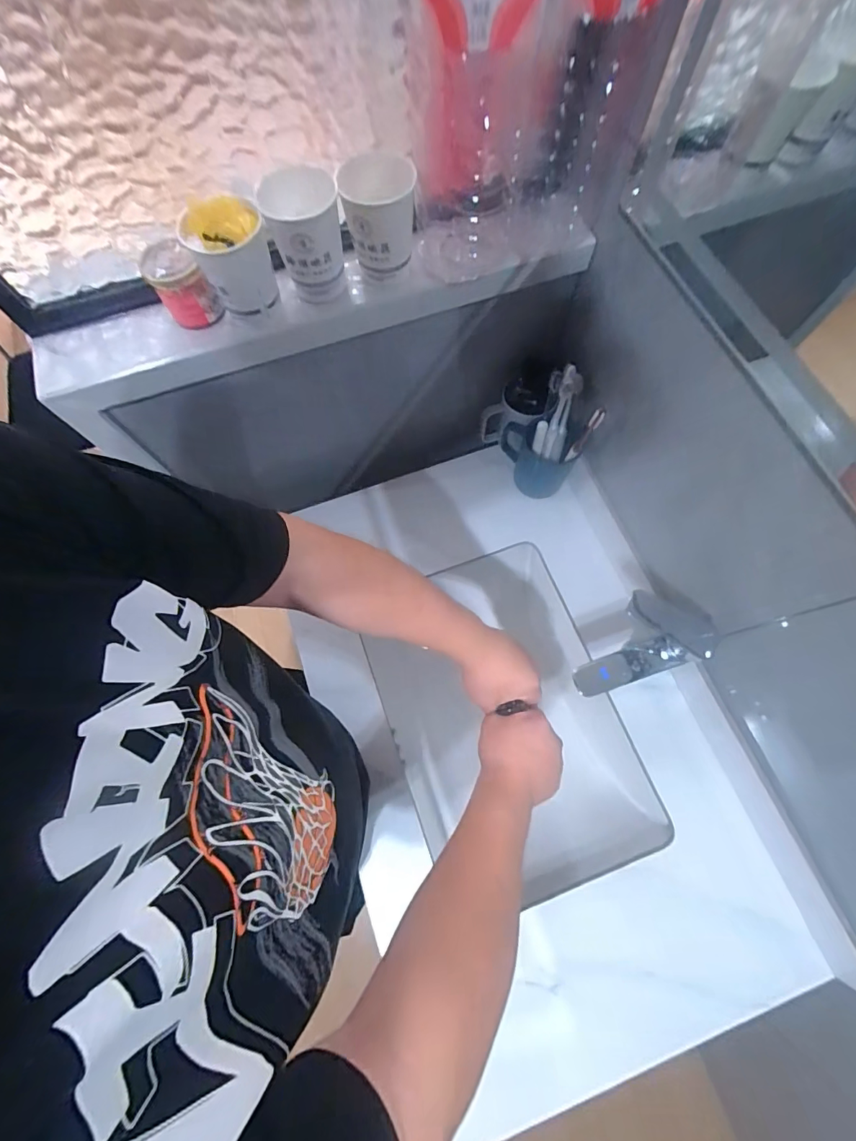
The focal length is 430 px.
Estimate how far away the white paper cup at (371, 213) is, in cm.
41.6
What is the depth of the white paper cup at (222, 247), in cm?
39.4
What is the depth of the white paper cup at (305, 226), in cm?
41.2
